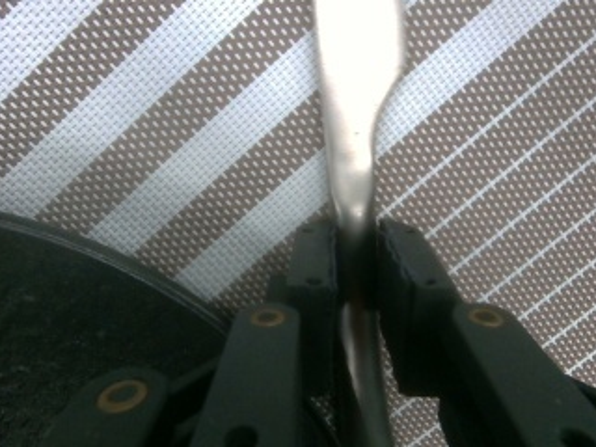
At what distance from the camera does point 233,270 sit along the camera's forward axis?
0.11 m

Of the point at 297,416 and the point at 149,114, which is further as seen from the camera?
the point at 149,114

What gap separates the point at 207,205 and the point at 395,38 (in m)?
0.06

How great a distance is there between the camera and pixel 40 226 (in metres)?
0.08

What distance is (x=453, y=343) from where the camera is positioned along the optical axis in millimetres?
63

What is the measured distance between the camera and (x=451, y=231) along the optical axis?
0.11 meters

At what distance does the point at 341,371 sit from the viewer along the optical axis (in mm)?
91

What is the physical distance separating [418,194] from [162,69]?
71 millimetres

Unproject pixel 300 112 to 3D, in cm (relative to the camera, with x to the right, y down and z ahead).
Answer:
(0.1, -2.8, 10.1)

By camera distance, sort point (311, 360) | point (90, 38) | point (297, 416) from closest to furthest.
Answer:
1. point (297, 416)
2. point (311, 360)
3. point (90, 38)

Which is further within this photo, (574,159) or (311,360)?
(574,159)

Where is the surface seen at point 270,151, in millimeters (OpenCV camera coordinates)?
(-7, -18, 103)

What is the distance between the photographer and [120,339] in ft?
0.32

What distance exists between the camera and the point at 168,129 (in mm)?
101

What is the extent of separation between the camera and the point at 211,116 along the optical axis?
10.1 cm

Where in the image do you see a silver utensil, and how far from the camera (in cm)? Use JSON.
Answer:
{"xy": [356, 140], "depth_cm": 8.0}

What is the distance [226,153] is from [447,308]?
0.06 metres

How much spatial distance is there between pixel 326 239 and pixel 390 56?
38 millimetres
